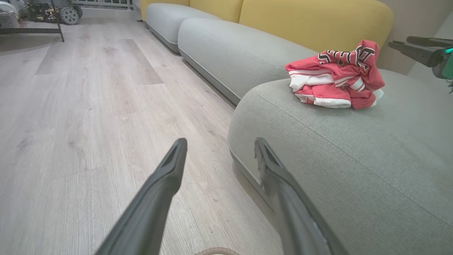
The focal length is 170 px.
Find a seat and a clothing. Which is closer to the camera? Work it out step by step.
Seat: at (354, 159), depth ≈ 32.4 cm
Clothing: at (336, 74), depth ≈ 39.0 cm
Comparison: 32.4 < 39.0
Closer to the camera: seat
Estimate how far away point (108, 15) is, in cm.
286.7
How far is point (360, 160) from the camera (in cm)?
32.0
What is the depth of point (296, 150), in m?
0.391
